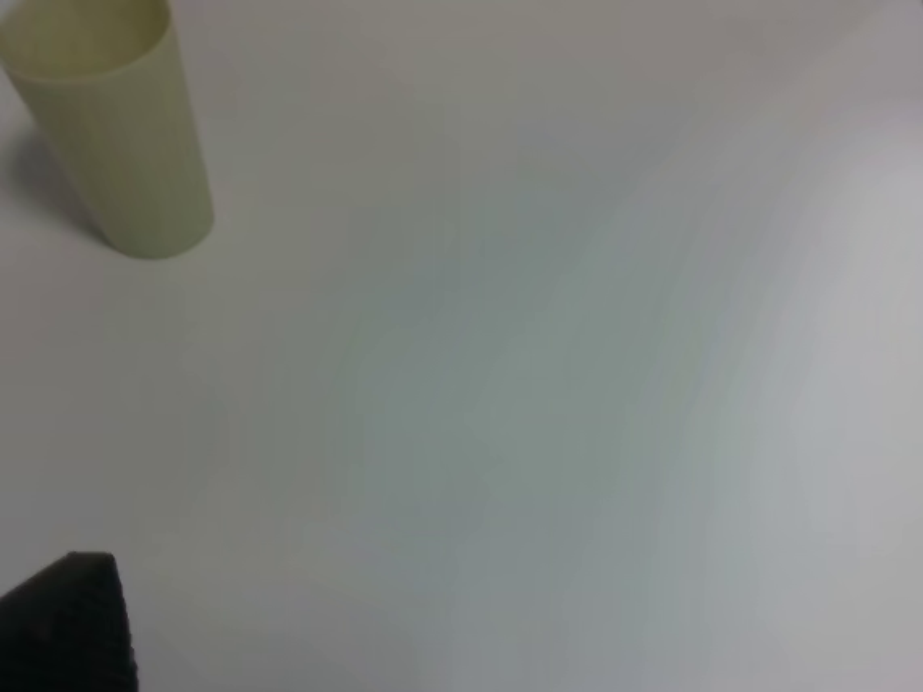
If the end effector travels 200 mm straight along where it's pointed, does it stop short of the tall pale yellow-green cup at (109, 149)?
Yes.
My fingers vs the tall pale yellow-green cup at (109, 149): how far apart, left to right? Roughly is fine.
That's 16 cm left.
